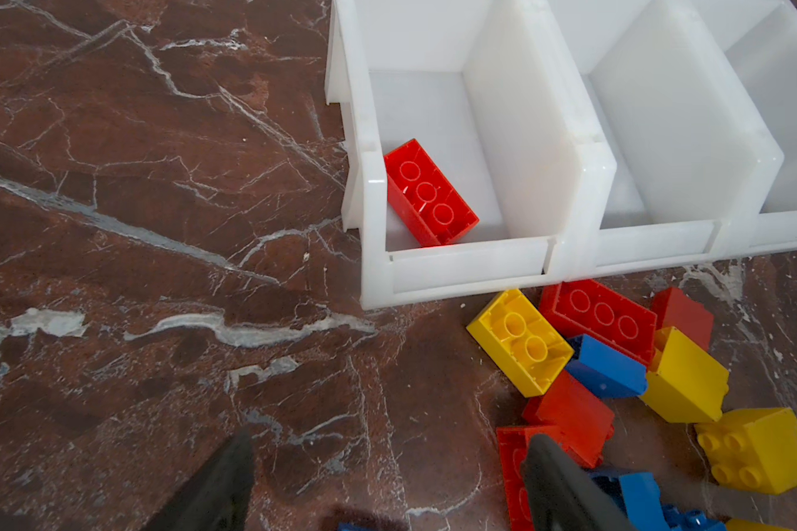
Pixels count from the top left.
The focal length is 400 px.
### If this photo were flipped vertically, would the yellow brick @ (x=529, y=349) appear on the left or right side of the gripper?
right

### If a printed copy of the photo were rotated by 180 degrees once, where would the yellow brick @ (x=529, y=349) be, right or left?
left

